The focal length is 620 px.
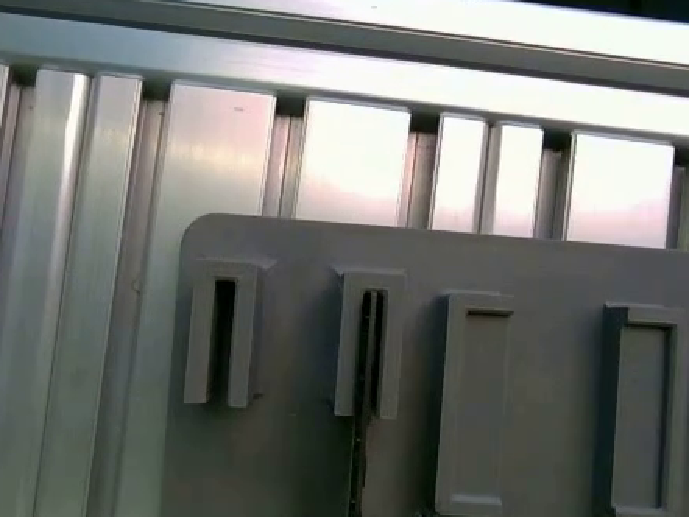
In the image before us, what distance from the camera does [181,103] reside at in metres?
0.18

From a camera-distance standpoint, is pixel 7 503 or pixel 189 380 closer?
pixel 189 380

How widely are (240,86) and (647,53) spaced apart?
12.0 cm

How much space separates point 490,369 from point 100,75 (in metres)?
0.14

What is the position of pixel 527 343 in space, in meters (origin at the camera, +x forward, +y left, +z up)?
(0.174, -0.051, -0.024)

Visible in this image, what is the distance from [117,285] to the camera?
0.571 feet

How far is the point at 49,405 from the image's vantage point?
170 mm

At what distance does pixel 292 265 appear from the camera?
17.1cm

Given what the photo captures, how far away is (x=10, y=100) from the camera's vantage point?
0.583 ft

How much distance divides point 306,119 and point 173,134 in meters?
0.04

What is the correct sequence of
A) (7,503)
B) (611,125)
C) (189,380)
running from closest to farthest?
(189,380), (7,503), (611,125)

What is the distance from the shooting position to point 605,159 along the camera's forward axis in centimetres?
18.7

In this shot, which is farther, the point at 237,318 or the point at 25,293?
the point at 25,293

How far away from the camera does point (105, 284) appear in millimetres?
174

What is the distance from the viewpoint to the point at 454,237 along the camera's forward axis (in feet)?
0.57

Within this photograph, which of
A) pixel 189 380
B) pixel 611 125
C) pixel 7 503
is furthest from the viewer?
pixel 611 125

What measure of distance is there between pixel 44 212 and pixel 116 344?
1.71 inches

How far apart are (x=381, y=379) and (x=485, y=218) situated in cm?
5.9

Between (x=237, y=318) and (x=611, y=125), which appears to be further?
(x=611, y=125)

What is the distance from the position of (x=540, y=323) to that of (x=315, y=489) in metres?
0.08

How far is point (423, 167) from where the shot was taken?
18.5 cm

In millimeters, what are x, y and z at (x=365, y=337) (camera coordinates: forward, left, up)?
(160, -5, -20)

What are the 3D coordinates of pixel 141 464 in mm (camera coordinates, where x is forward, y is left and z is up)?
(169, 57, -58)
